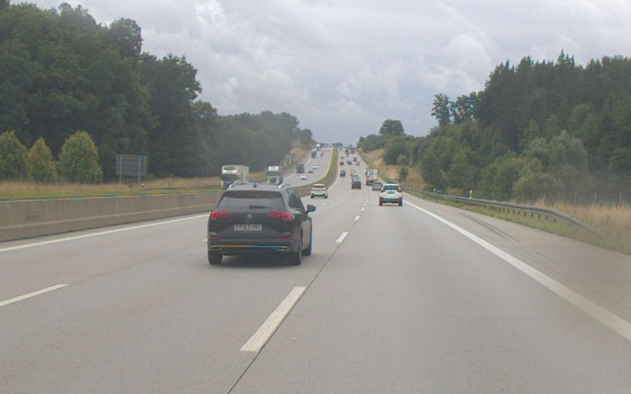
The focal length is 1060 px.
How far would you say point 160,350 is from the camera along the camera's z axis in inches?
386

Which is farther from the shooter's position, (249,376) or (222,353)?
(222,353)

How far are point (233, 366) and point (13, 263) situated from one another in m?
12.1

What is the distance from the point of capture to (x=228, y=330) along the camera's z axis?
11.1 m

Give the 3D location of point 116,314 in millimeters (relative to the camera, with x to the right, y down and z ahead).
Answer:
(-2308, 1297, 12533)

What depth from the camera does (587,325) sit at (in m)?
11.6

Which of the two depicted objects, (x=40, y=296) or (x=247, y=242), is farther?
(x=247, y=242)

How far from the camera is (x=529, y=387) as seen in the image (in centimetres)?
799

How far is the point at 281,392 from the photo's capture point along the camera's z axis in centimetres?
787

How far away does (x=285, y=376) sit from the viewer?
28.0 ft

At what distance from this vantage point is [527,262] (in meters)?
20.8

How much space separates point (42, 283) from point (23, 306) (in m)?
3.05

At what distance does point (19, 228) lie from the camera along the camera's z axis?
28.6m

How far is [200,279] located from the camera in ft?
55.3

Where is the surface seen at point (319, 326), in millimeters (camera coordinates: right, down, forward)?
(49, 1329, 11457)

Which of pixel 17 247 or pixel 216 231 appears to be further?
pixel 17 247

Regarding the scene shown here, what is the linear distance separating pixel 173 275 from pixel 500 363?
9063 millimetres

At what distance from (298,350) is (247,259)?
24.2 feet

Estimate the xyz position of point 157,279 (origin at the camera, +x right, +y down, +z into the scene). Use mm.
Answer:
(-2494, 1237, 17020)

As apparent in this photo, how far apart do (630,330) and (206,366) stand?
4.76 m

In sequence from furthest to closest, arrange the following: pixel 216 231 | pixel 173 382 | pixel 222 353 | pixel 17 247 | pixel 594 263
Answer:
pixel 17 247, pixel 594 263, pixel 216 231, pixel 222 353, pixel 173 382

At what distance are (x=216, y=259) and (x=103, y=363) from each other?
26.3 feet

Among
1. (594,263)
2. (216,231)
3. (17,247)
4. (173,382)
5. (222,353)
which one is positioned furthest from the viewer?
(17,247)
